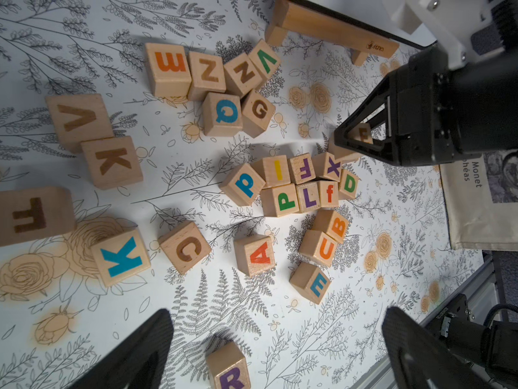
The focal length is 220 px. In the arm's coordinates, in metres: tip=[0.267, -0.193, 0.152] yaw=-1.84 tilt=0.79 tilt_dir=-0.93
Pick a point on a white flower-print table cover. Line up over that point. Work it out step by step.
White flower-print table cover: at (44, 319)
Where the gripper would land: (200, 266)
Offset right in the picture ≈ -0.105 m
Offset up in the picture ≈ -0.024 m
Picture right, in the arm's axes = (cos(yaw), sin(yaw)) = (cos(-1.84), sin(-1.84)) = (-0.266, -0.964)
Picture up, in the arm's axes = (-sin(yaw), cos(yaw)) = (0.964, -0.266)
Move = offset right × picture right + offset up × picture up = -0.105 × (-0.266, -0.964) + (-0.024) × (0.964, -0.266) = (0.005, 0.108) m
Goal = tip + move = (0.267, -0.193) + (0.005, 0.108) = (0.272, -0.085) m
Distance to move = √(0.005² + 0.108²) = 0.108 m
Lined up to begin with (within 0.02 m)? 0.108 ≥ 0.02, so no
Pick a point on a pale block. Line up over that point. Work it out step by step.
Pale block: at (111, 157)
Where the gripper would land: (200, 266)
Offset right in the picture ≈ -0.072 m
Offset up in the picture ≈ 0.082 m
Picture right, in the arm's axes = (cos(yaw), sin(yaw)) = (cos(-1.84), sin(-1.84)) = (-0.266, -0.964)
Picture up, in the arm's axes = (-sin(yaw), cos(yaw)) = (0.964, -0.266)
Move = offset right × picture right + offset up × picture up = -0.072 × (-0.266, -0.964) + 0.082 × (0.964, -0.266) = (0.098, 0.048) m
Goal = tip + move = (0.267, -0.193) + (0.098, 0.048) = (0.365, -0.145) m
Distance to move = √(0.098² + 0.048²) = 0.109 m
Lined up to begin with (within 0.02 m)? 0.109 ≥ 0.02, so no
